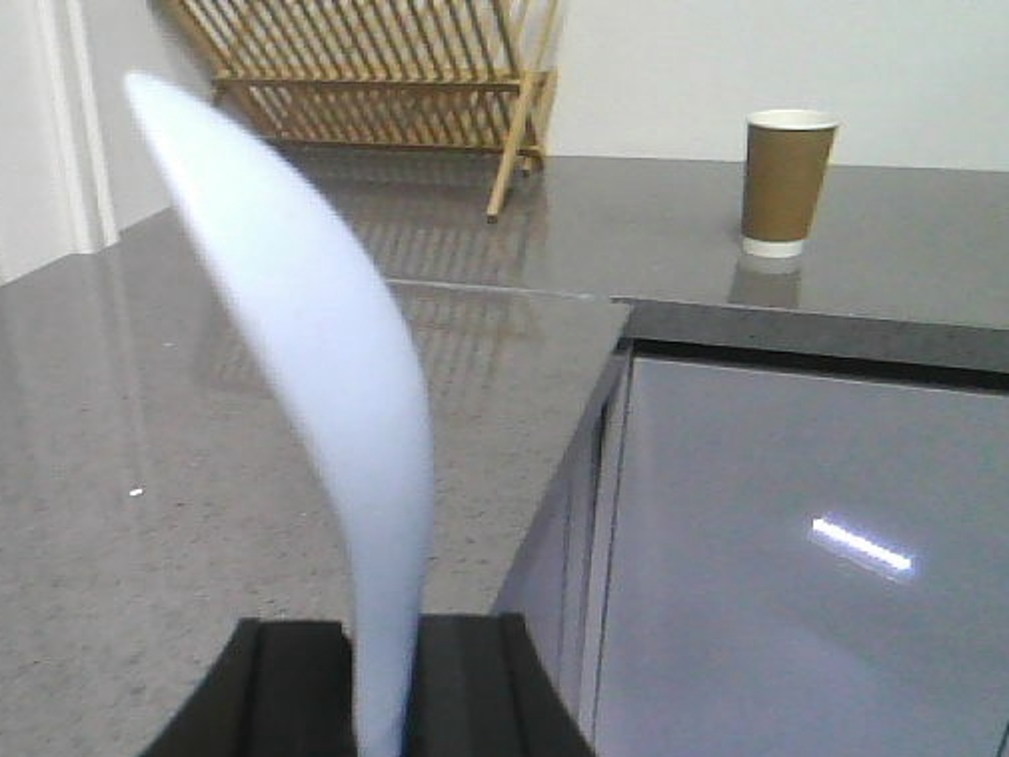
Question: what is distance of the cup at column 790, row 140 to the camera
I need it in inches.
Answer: I'd say 37.2 inches.

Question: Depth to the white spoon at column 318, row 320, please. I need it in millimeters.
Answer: I'd estimate 99 millimeters.

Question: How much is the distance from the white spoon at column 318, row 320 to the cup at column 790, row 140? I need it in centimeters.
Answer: I get 97.2 centimeters.

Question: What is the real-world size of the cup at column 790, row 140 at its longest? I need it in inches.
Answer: Looks like 5.6 inches.

